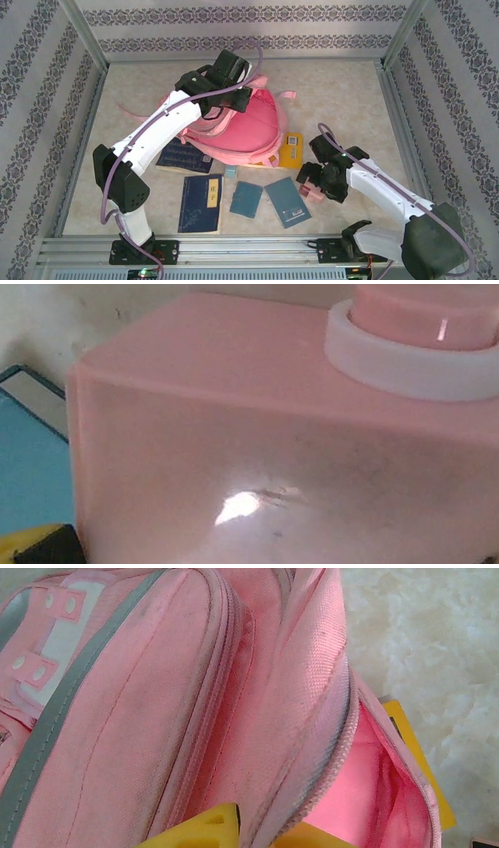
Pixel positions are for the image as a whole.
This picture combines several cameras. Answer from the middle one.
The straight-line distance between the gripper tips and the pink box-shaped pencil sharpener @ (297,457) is 26 millimetres.
